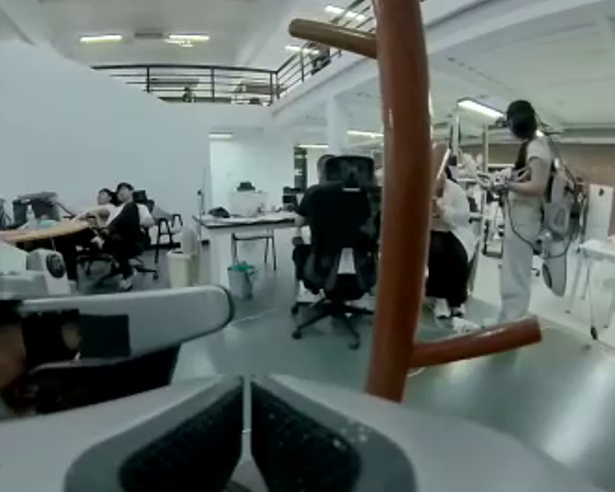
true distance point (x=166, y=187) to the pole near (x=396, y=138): 4.48 m
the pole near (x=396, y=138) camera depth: 0.17 m
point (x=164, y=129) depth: 3.91 m
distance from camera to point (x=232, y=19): 6.36 m
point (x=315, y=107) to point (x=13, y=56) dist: 5.26 m
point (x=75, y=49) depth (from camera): 5.37 m
